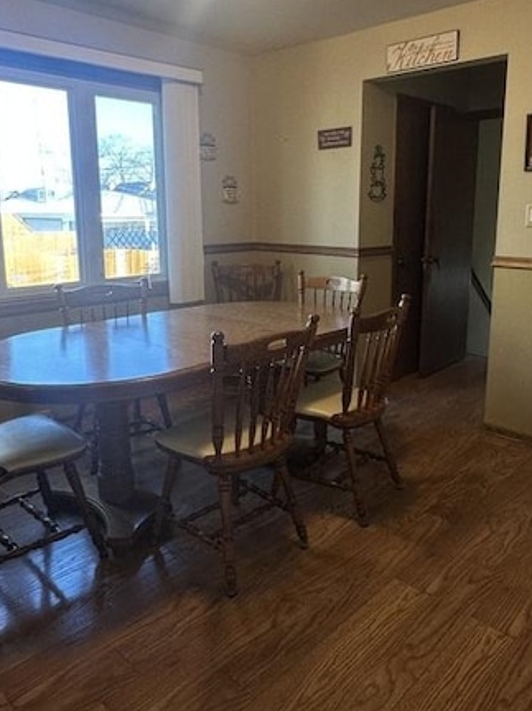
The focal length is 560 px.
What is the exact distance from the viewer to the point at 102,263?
3556mm

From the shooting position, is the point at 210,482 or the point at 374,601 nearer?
the point at 374,601

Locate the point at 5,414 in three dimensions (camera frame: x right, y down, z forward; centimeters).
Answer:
(-145, 31, 324)

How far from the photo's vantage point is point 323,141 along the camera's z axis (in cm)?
374

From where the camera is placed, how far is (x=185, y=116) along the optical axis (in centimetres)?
358

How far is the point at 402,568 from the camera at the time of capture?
2033 mm

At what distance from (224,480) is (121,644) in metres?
0.55

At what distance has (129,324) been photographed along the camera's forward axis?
2.63m

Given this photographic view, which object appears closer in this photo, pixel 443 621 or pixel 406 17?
pixel 443 621

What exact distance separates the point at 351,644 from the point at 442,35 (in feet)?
10.0

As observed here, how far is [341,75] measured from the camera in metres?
3.55

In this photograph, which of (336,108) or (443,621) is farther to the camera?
(336,108)

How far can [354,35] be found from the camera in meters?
3.44

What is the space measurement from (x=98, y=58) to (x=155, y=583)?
2791mm

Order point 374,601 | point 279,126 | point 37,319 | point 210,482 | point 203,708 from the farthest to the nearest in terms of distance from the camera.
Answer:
point 279,126 → point 37,319 → point 210,482 → point 374,601 → point 203,708

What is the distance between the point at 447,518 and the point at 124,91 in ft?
10.0

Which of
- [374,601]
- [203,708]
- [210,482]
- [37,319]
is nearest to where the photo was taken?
[203,708]

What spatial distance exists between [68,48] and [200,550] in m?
2.70

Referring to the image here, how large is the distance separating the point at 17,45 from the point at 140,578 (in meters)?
2.64

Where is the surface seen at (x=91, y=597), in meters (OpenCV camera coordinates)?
(-0.57, 0.78, 1.94)

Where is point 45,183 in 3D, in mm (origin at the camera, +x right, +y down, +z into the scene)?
(-1268, -1004, 3220)

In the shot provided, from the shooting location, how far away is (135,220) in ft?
12.0

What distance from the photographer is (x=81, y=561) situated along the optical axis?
7.04ft
